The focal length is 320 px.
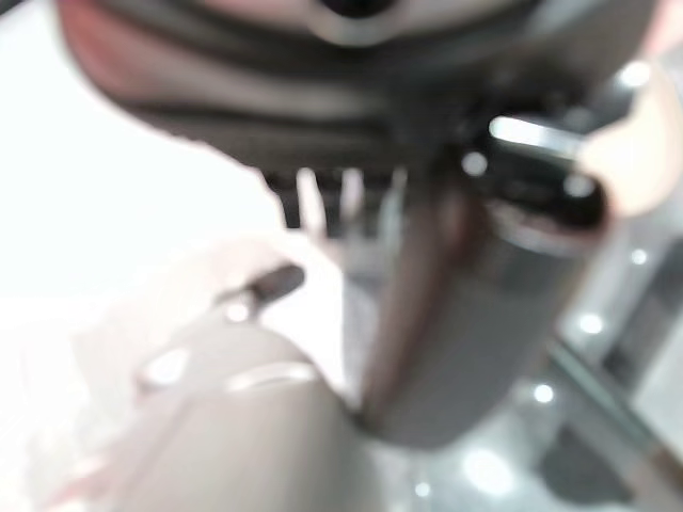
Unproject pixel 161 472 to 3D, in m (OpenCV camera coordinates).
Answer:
(-0.057, 0.060, 0.095)

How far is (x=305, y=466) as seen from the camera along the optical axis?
89 mm

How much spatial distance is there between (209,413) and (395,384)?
68 millimetres

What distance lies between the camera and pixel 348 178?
0.170 m

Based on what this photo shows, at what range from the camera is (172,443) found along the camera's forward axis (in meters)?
0.103

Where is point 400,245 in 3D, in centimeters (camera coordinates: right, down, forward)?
(0.9, -0.5, 6.8)

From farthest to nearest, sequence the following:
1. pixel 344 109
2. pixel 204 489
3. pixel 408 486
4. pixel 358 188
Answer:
1. pixel 408 486
2. pixel 358 188
3. pixel 204 489
4. pixel 344 109

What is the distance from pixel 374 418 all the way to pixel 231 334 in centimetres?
8.2

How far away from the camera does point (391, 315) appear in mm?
72

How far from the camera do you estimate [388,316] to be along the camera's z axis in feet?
0.238

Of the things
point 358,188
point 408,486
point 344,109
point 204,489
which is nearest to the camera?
point 344,109

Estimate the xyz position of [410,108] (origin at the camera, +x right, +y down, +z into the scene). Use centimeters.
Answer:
(0.8, -2.4, 4.8)

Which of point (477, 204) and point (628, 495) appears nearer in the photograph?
point (477, 204)

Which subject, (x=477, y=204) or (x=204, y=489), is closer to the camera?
(x=477, y=204)

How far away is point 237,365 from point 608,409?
293mm

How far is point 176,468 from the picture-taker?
0.095 metres

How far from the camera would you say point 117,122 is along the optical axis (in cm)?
47.9

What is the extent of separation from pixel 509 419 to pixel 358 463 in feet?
0.610

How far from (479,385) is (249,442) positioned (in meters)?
0.069

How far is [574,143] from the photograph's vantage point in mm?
50

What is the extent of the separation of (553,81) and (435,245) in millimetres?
28

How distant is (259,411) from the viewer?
0.102 meters

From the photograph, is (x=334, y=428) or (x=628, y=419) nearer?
(x=334, y=428)
